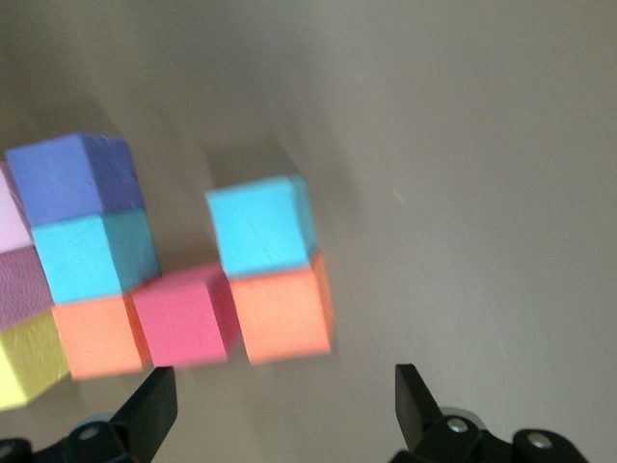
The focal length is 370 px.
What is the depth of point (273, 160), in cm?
30.8
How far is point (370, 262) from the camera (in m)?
0.31
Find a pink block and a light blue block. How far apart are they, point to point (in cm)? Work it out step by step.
Pink block: pixel (185, 309), depth ≈ 27.1 cm
Light blue block: pixel (262, 219), depth ≈ 25.3 cm
Offset across the image ≈ 8.7 cm
Depth offset = 27.1 - 25.3 = 1.8 cm
Distance = √(offset across the image² + depth offset²) = √(8.7² + 1.8²) = 8.9 cm
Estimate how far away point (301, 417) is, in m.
0.35
